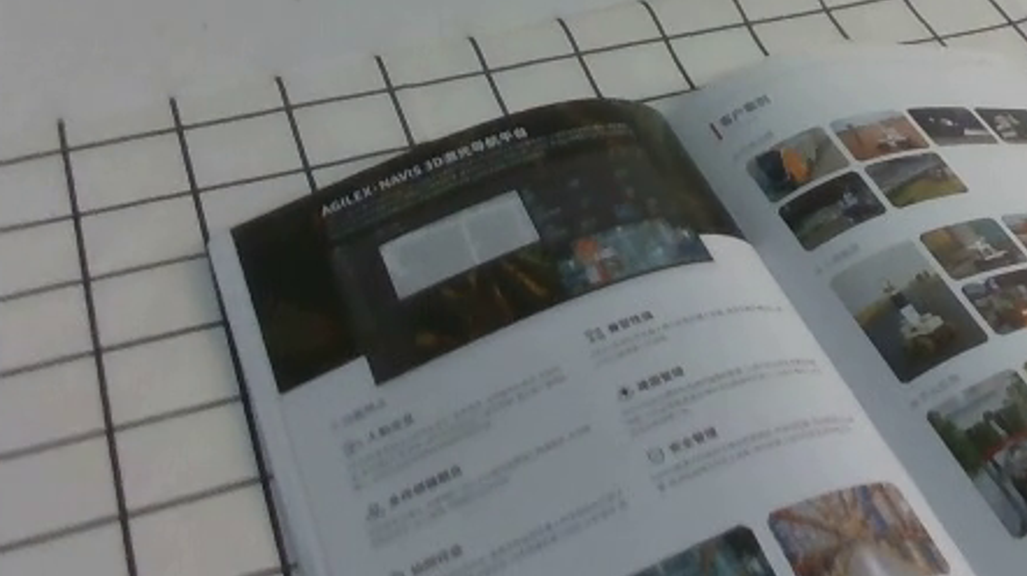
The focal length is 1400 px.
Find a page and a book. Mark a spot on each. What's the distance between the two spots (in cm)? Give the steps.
Page: at (561, 435), depth ≈ 51.8 cm
Book: at (763, 372), depth ≈ 54.1 cm
Offset in the image plane ≈ 7.8 cm
Depth offset = 54.1 − 51.8 = 2.3 cm
Straight-line distance = √(offset in the image plane² + depth offset²) = √(7.8² + 2.3²) = 8.1 cm
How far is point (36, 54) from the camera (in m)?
0.625
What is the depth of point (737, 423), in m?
0.521
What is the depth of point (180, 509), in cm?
50.9
